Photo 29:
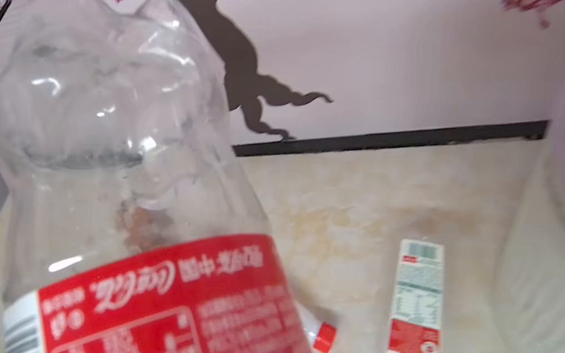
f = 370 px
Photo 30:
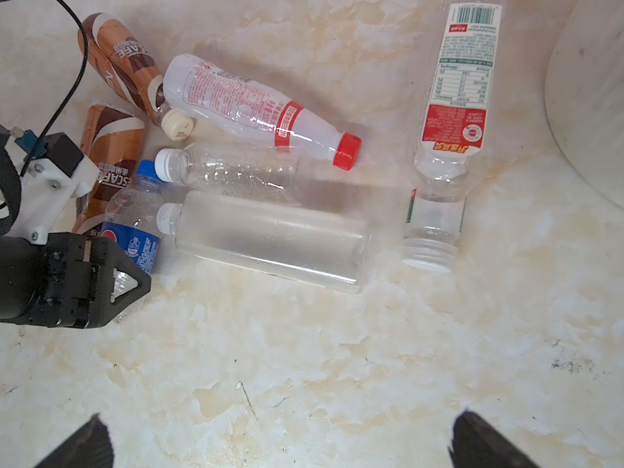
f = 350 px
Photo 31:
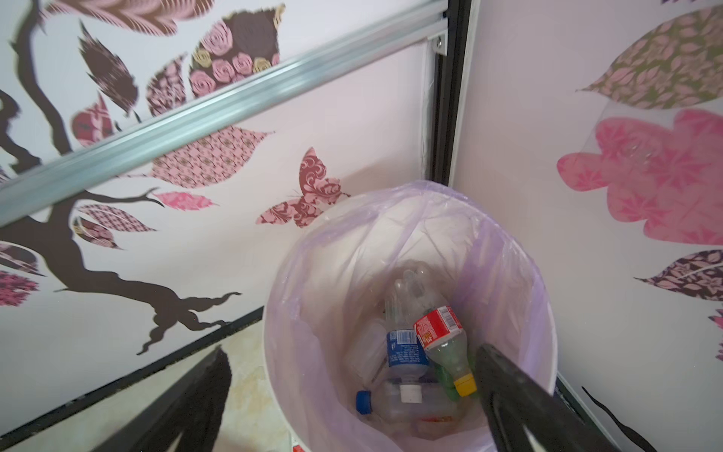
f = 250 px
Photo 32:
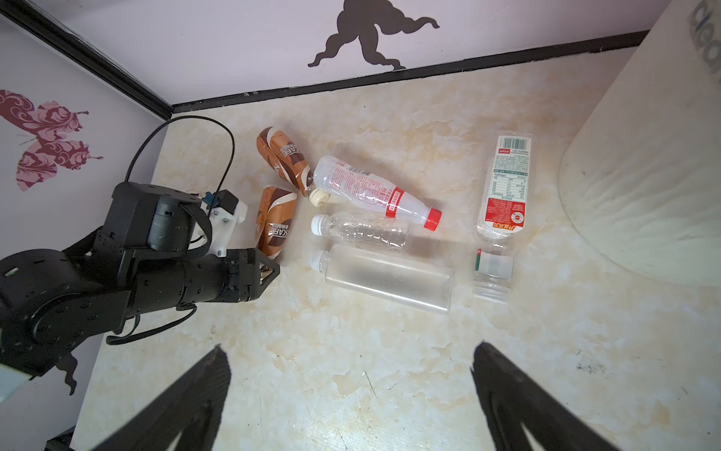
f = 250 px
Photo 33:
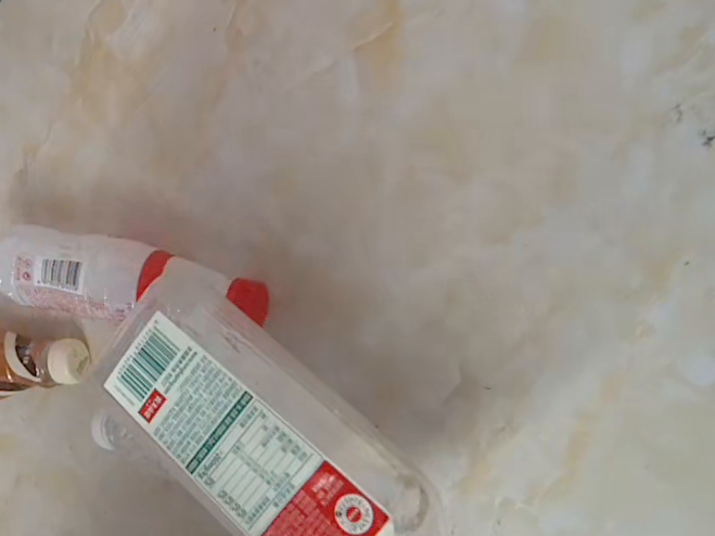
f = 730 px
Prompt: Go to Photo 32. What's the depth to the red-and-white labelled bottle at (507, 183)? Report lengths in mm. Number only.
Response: 312

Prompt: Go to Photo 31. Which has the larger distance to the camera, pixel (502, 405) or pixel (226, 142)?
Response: pixel (226, 142)

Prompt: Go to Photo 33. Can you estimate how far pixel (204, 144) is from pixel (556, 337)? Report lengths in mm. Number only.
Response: 224

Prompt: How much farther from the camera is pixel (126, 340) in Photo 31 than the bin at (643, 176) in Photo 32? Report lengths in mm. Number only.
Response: 326

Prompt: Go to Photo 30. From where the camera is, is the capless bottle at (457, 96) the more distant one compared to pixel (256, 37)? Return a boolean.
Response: false

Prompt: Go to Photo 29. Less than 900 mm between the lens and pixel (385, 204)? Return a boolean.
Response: true

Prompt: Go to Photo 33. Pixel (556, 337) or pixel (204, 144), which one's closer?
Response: pixel (556, 337)

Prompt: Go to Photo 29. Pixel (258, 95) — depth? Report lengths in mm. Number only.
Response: 584

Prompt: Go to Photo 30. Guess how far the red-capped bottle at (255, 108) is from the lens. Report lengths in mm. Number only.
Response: 323

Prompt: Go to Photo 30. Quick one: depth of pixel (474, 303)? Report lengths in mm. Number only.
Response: 305

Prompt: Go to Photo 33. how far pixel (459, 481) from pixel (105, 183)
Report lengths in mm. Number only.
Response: 293

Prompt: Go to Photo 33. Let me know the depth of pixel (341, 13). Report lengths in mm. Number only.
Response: 412

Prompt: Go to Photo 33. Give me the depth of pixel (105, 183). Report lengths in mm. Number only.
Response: 500

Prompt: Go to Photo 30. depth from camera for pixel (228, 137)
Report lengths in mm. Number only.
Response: 384

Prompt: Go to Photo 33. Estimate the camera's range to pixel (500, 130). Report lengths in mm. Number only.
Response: 389

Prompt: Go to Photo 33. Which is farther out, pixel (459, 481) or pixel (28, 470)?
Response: pixel (28, 470)

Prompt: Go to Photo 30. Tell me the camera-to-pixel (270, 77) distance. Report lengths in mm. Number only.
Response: 387

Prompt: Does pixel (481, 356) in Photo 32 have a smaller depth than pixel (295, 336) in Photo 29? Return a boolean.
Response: false

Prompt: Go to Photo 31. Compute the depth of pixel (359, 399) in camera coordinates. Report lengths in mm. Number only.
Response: 415

